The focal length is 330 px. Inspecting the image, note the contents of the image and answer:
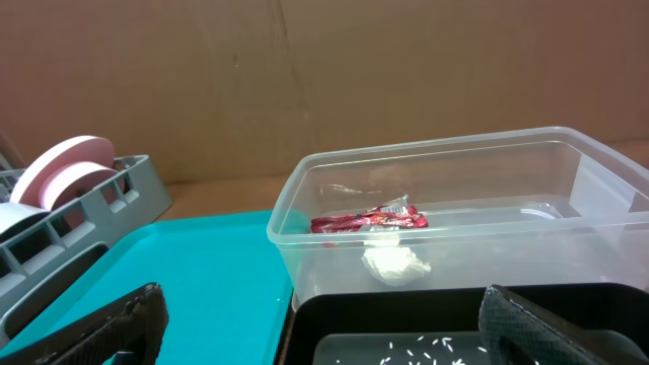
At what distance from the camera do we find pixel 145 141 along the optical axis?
70.2cm

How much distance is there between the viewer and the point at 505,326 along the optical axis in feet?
0.27

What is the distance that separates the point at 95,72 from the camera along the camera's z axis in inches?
25.43

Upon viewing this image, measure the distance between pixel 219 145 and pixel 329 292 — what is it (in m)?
0.46

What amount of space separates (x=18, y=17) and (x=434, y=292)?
859mm

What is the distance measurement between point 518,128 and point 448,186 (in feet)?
0.73

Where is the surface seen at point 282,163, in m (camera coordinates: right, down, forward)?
(-0.079, -0.035, 0.662)

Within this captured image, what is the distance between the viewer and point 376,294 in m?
0.28

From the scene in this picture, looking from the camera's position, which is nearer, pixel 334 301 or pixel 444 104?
pixel 334 301

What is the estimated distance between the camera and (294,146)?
25.11 inches

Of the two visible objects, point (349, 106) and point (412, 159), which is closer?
point (412, 159)

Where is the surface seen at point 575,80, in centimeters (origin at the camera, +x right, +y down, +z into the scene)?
(38.7, -15.3, 49.6)

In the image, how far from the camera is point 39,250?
414mm

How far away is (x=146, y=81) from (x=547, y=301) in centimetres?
70.0

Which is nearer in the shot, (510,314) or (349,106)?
(510,314)

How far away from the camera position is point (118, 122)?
2.273ft

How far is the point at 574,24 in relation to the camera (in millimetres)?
463
